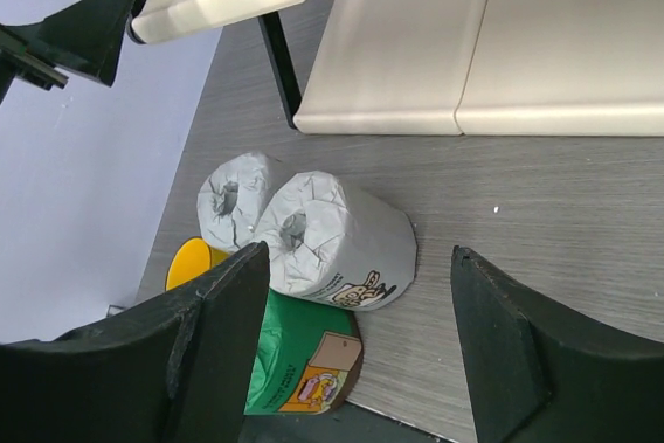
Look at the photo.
Q: If the image were displayed upside down on a monitor, which of the grey rolls at pixel (234, 198) or the green roll at pixel (299, 358) would a viewer see further up the screen? Return JSON.
A: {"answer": "the green roll"}
Q: After a quarter turn clockwise of the image, which of the grey rolls at pixel (234, 198) or the green roll at pixel (299, 358) lies closer to the left edge? Return JSON.
A: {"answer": "the green roll"}
